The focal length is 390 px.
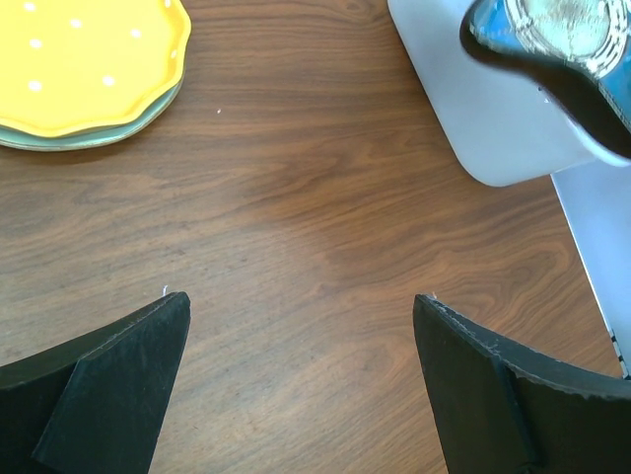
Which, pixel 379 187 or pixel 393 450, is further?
pixel 379 187

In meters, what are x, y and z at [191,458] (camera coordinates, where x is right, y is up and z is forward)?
(-0.095, -0.159, 0.277)

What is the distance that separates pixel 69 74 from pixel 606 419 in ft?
1.118

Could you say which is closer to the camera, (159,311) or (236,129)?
(159,311)

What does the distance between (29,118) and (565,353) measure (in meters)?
0.595

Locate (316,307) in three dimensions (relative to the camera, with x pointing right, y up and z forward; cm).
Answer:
(-0.4, -6.0, 34.5)

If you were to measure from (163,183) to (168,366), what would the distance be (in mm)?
216

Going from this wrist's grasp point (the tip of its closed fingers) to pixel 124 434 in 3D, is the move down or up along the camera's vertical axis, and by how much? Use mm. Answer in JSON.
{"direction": "down", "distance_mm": 26}

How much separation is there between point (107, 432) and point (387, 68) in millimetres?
452

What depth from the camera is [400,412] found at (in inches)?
14.20

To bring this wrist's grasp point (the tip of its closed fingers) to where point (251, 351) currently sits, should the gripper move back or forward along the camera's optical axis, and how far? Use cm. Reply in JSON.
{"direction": "forward", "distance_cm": 16.4}

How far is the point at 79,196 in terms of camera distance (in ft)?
0.920

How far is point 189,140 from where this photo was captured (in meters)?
0.325

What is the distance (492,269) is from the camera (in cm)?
45.5

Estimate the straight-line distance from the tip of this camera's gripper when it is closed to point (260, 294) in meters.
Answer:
0.183

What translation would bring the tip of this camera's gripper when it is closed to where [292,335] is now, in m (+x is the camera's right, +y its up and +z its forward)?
(-0.017, -0.057, 0.181)

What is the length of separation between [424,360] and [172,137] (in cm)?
27.7

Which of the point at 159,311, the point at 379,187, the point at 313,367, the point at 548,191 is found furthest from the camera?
the point at 548,191

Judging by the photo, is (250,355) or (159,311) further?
(250,355)

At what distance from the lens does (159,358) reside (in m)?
0.120

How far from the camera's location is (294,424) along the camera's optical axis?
31.5 centimetres

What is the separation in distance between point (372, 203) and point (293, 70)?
15.7 centimetres

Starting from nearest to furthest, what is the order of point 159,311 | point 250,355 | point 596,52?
point 159,311 < point 596,52 < point 250,355

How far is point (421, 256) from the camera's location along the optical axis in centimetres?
41.0

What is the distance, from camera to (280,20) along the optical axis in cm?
39.4

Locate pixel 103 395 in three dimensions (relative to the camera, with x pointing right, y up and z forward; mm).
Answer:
(-51, -36, 88)

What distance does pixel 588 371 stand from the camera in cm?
7.8
